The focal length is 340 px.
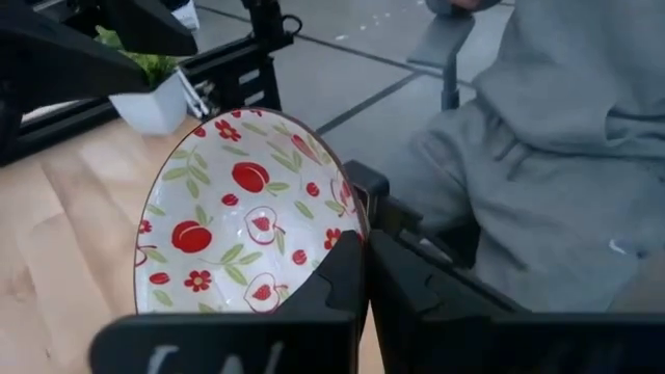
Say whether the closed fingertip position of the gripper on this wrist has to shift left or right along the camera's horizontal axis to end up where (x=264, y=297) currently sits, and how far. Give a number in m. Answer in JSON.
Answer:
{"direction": "left", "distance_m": 0.041}

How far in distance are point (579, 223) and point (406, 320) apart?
1.740ft

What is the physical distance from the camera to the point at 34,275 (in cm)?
30.6

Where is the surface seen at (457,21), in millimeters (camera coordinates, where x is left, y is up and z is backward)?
(-282, 388, -768)

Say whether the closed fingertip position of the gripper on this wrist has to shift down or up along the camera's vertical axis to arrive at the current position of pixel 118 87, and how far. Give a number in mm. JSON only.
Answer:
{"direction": "up", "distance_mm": 65}

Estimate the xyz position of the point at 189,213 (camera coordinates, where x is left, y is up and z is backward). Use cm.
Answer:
(6.7, -1.1, -15.5)

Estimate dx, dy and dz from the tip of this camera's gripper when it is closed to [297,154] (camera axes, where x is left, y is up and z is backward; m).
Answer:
(0.025, 0.034, -0.027)

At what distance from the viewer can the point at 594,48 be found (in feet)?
1.732

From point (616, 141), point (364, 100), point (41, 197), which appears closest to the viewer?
point (41, 197)

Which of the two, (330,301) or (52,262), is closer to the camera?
(330,301)

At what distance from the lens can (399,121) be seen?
193.9 cm

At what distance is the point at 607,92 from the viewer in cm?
51.2

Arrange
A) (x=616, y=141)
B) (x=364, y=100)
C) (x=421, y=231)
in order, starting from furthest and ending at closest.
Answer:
(x=364, y=100)
(x=616, y=141)
(x=421, y=231)

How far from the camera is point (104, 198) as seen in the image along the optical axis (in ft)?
1.237

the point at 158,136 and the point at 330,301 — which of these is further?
the point at 158,136

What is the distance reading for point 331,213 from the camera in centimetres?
13.4

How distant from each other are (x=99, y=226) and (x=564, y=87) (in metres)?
0.687

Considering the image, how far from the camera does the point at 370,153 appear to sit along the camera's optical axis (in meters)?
1.736

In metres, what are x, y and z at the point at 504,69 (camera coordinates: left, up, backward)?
(-0.328, 0.235, -0.648)

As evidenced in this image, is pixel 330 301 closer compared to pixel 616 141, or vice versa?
pixel 330 301

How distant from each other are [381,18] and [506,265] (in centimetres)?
334.6

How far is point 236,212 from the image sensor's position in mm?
158

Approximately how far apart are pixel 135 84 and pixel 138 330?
146 mm

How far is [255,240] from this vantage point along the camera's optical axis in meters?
0.156

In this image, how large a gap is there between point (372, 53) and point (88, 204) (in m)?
2.619

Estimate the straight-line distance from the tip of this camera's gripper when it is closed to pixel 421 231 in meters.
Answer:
0.174

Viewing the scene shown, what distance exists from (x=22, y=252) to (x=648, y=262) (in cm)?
76.6
